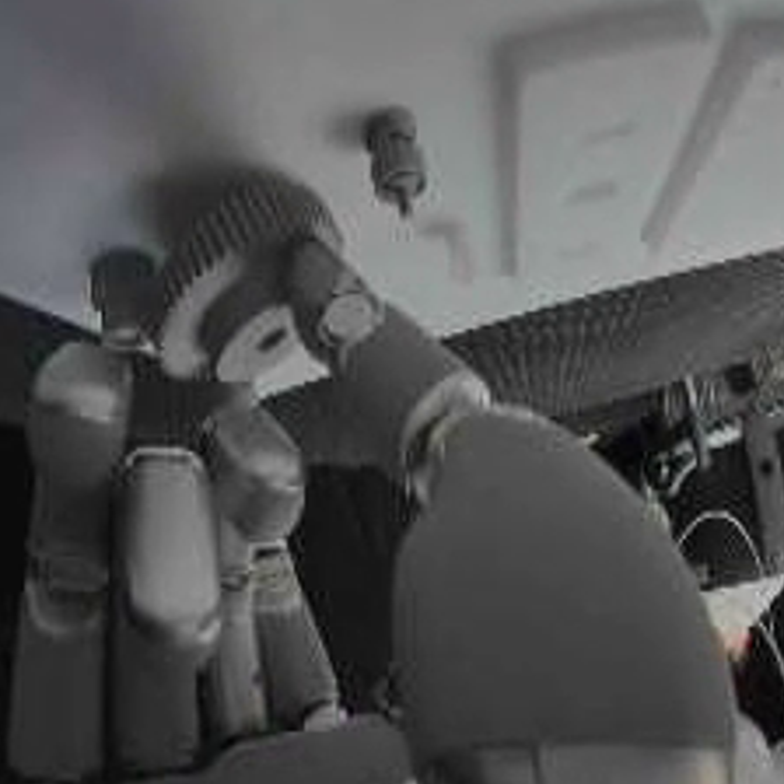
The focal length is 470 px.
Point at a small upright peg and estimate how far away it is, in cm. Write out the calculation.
Pixel: (390, 152)
Edge pixels: (384, 111), (409, 213)
Apparent span = sqrt((409 - 384)^2 + (213 - 111)^2) = 105 px
True span: about 2.2 cm
Depth = focal length * true span / apparent span = 470 * 2.2 / 105 = 9.8 cm
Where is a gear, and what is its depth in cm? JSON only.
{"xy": [239, 274], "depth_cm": 12.3}
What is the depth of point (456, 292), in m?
0.21
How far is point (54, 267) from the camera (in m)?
0.13
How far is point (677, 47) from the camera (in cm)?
8.1
